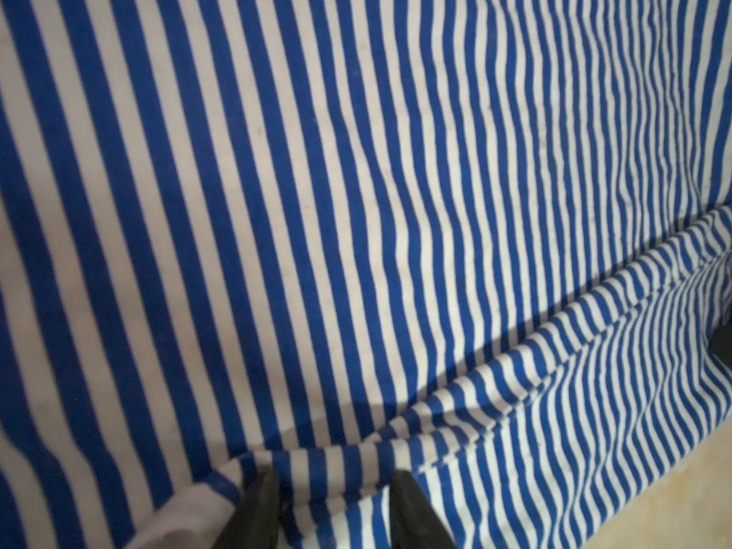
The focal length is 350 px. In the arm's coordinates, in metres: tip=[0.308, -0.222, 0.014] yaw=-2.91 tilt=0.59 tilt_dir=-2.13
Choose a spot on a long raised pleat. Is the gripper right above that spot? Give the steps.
Long raised pleat: pixel (584, 312)
Going straight down, the gripper lands at: (314, 477)
Offset right in the picture ≈ 0.126 m
Offset up in the picture ≈ 0.038 m
Picture right, in the arm's axes = (cos(yaw), sin(yaw)) = (cos(-2.91), sin(-2.91)) = (-0.973, -0.230)
Picture up, in the arm's axes = (-sin(yaw), cos(yaw)) = (0.230, -0.973)
Move = offset right · picture right + offset up · picture up = 0.126 · (-0.973, -0.230) + 0.038 · (0.230, -0.973) = (-0.114, -0.066) m
Target = tip + move = (0.308, -0.222) + (-0.114, -0.066) = (0.194, -0.288) m
Distance to move = √((-0.114)² + (-0.066)²) = 0.132 m
Lined up (within 0.02 m)? 0.132 ≥ 0.02, so no
